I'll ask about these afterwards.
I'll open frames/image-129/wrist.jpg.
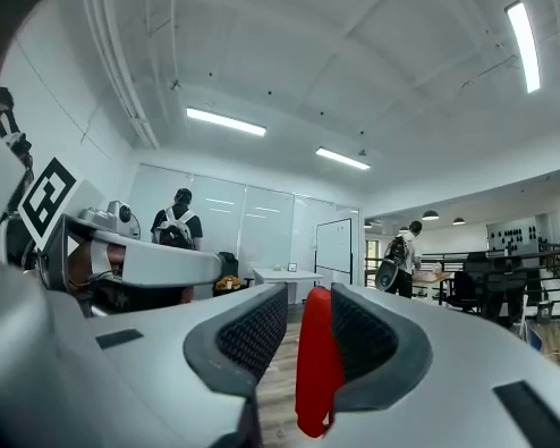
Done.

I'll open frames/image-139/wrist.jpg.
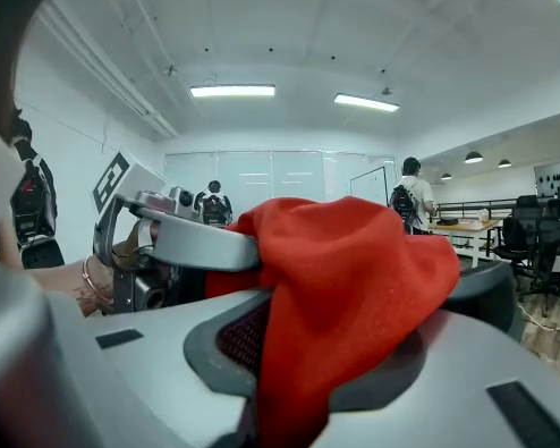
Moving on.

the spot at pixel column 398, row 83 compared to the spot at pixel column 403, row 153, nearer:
spot at pixel column 398, row 83
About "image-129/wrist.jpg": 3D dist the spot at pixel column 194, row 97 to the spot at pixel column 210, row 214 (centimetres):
248
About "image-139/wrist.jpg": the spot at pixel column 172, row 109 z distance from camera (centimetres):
313
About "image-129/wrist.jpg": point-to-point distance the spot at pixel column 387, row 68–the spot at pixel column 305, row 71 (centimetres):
135
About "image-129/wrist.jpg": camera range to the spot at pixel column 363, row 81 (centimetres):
207
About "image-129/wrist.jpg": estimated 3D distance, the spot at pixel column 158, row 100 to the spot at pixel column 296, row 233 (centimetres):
419
